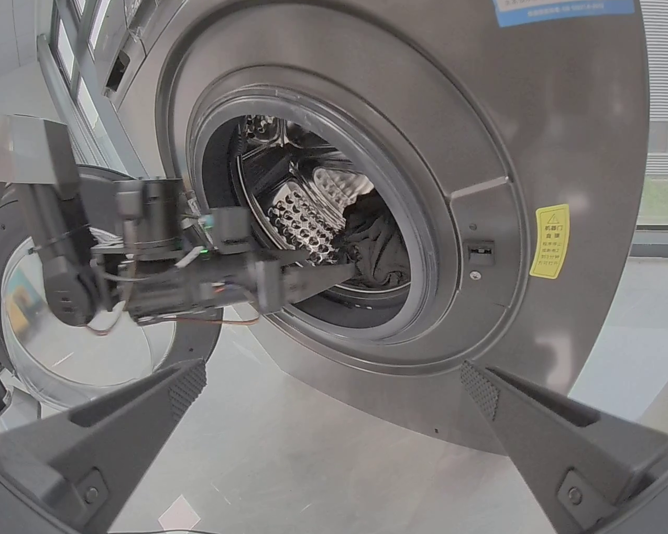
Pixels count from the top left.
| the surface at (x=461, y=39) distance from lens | 9.2 centimeters |
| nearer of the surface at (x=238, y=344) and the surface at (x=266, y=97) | the surface at (x=266, y=97) |
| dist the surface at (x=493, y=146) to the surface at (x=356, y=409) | 59.6 centimeters |
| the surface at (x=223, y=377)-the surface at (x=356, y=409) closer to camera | the surface at (x=356, y=409) |
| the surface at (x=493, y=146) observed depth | 12.3 centimeters |
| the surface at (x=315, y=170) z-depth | 59.3 centimeters |
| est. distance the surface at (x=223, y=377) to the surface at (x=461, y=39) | 90.0 centimeters |
